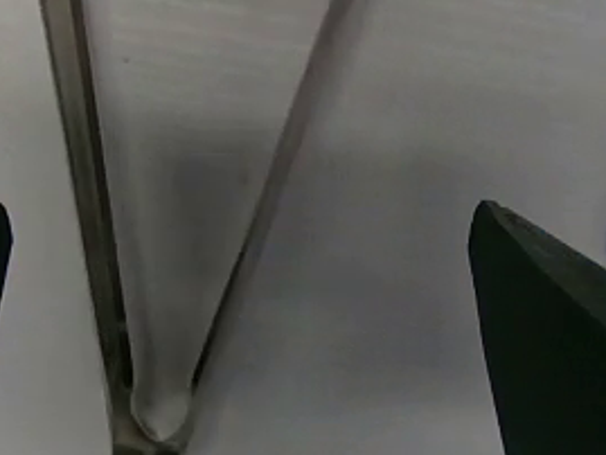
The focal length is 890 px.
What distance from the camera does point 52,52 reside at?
0.684 feet

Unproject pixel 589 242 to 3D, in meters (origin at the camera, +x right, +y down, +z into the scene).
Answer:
(0.069, 0.003, 0.217)

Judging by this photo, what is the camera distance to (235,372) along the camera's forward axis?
0.804 feet

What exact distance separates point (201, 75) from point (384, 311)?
77mm

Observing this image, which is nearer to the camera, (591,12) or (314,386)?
(591,12)

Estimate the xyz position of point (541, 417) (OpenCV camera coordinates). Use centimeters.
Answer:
(3.1, 2.4, 11.9)

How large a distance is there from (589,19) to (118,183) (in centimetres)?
11.9

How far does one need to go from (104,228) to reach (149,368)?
43 mm

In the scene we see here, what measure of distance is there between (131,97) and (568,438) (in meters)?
0.139

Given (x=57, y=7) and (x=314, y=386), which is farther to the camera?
(x=314, y=386)

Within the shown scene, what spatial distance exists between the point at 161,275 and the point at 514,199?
9.2cm

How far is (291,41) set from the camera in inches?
7.96

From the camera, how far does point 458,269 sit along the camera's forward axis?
0.224m

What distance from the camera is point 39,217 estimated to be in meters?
0.229

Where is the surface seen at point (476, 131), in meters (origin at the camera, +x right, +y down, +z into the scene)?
(0.041, -0.023, 0.208)

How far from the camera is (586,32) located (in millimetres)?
195

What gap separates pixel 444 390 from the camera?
24.1cm

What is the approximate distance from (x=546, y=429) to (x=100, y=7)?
140 mm

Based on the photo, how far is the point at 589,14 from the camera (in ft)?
0.633

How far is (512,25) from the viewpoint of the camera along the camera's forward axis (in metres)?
0.196
